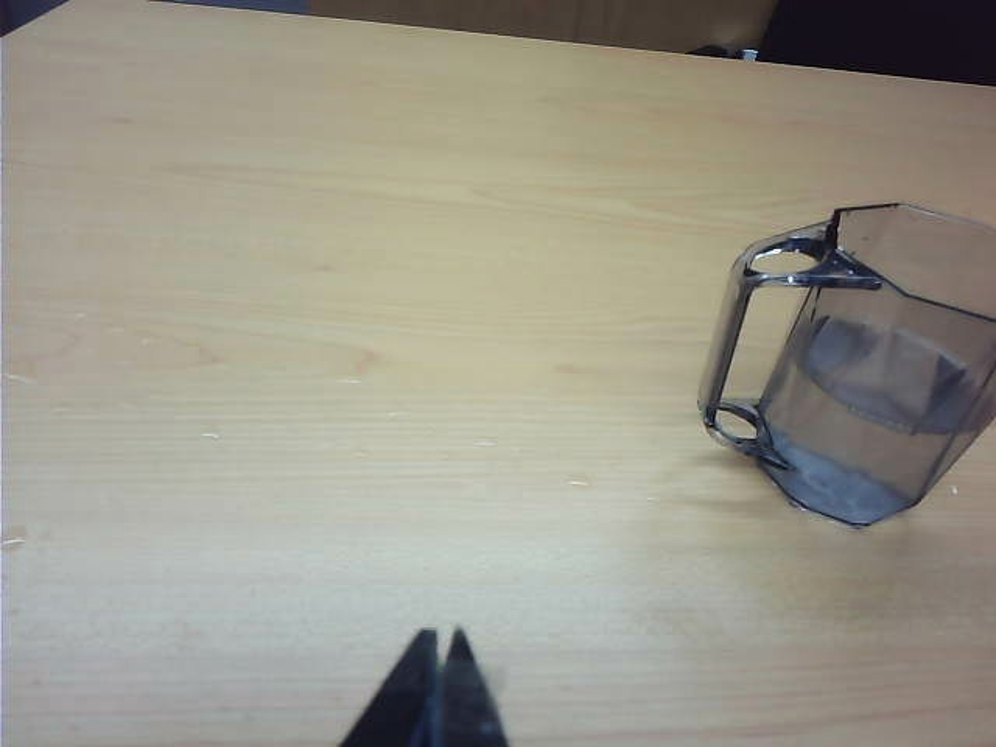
How far left or right of the fingertips is the mug at [872, 382]? Use cm. Format: JSON Use signs: + is right.
=> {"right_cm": 13.1}
Please tell me the depth of the mug at [872, 382] as seen from the camera. Use cm. Format: JSON
=> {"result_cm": 24.3}
